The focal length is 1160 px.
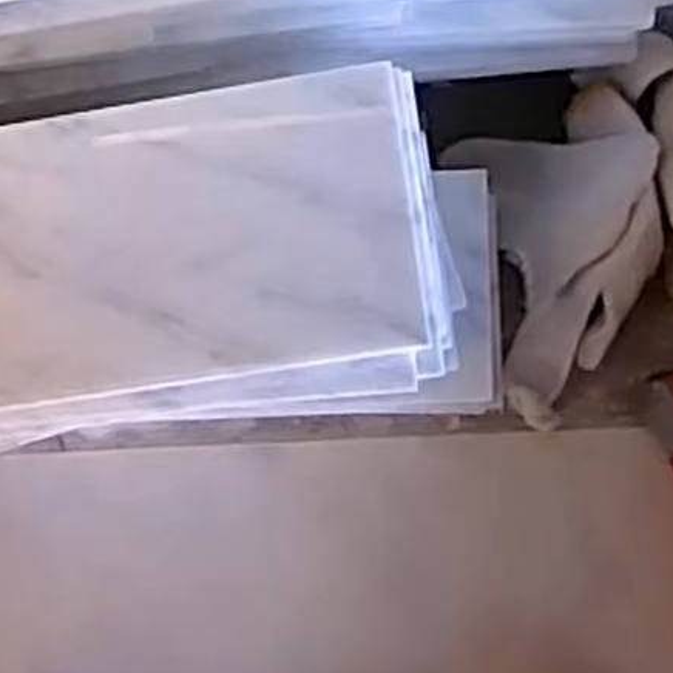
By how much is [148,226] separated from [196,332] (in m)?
0.042

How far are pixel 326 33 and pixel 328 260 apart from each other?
0.128 m

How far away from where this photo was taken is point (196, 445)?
573mm

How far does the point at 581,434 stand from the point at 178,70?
0.254m

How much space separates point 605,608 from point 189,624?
20.4cm

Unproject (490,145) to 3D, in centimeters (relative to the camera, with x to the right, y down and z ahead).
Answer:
(7.4, -9.2, 58.0)

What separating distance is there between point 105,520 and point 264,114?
24.7 cm

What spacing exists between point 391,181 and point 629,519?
0.785 ft

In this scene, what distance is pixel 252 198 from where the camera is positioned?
420 mm

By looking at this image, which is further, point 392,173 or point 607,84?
point 607,84

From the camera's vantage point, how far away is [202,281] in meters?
0.419

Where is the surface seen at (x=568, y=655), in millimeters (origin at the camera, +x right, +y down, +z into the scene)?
(113, 155, 563)

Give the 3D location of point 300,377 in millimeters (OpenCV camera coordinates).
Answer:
(-13, 15, 419)

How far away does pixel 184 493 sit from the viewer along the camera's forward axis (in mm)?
571

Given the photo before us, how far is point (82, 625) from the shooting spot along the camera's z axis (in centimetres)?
57.2

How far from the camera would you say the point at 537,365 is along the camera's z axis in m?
0.572

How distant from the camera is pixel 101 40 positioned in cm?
47.8

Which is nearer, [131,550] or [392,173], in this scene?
[392,173]

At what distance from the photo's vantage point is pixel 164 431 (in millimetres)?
583

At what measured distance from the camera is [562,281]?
1.843 feet
